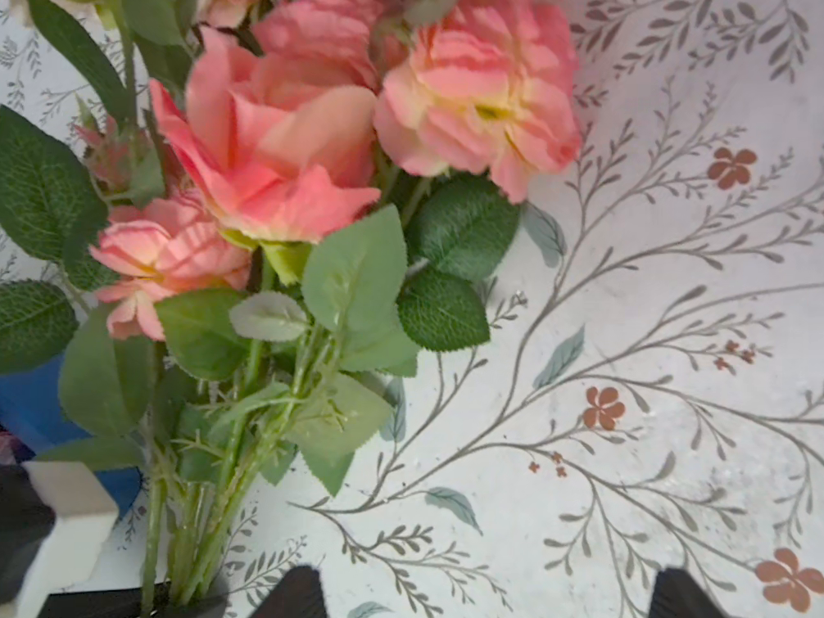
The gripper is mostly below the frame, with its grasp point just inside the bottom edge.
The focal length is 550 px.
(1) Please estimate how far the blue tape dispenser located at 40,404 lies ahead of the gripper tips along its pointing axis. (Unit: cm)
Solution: 16.7 cm
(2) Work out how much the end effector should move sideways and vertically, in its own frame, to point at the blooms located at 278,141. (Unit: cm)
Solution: 6.3 cm left, 5.2 cm up
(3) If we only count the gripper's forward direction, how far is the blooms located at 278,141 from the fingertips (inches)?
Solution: 3.9 in
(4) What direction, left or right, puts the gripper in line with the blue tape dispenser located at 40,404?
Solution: left
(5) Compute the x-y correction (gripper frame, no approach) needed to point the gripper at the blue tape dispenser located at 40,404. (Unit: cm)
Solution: 23.6 cm left, 9.0 cm down
